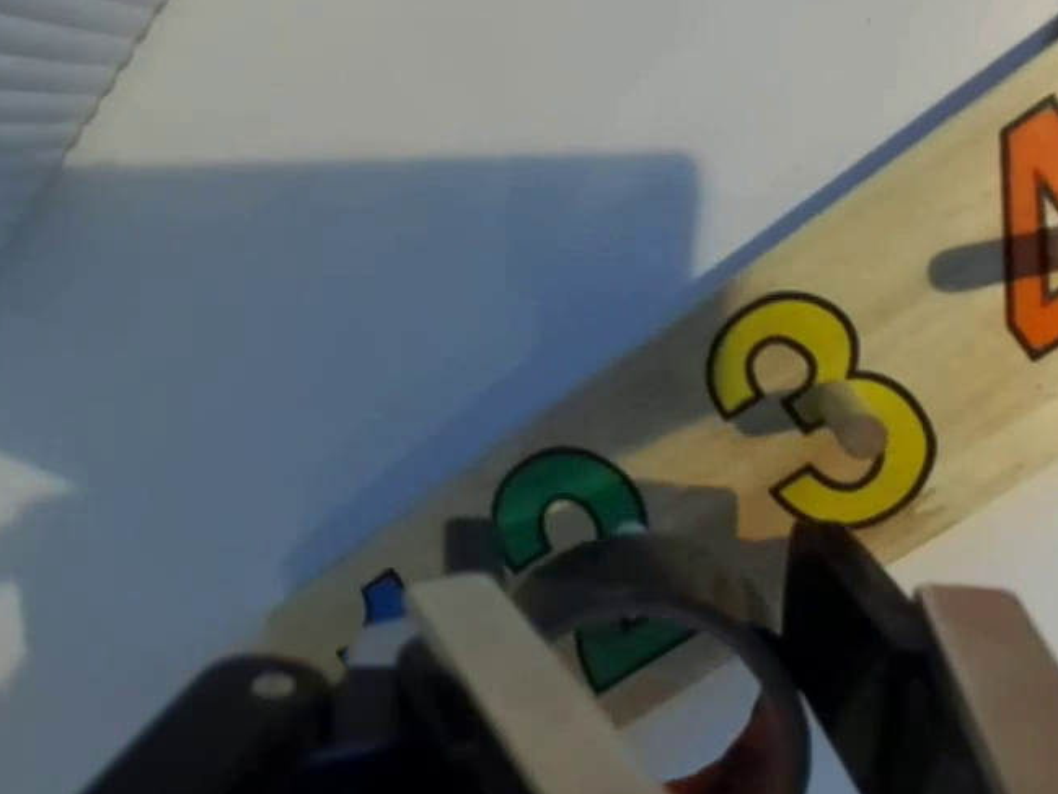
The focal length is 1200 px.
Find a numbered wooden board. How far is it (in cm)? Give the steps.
Position in the image: (1003, 354)
Endpoints: (832, 207), (1023, 479)
Span in the image = √((1023 - 832)² + (479 - 207)²) = 332 px
True span ≈ 5.3 cm
Distance = focal length · true span / span in the image = 1200 · 5.3 / 332 = 19.2 cm
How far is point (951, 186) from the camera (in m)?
0.18
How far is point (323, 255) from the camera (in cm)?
22.1
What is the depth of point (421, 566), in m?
0.22
